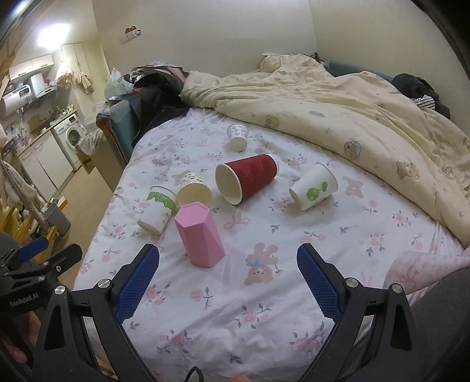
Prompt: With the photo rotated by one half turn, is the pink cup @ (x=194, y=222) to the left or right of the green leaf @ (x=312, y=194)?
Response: Right

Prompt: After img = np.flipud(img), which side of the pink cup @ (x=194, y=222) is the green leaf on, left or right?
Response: Right

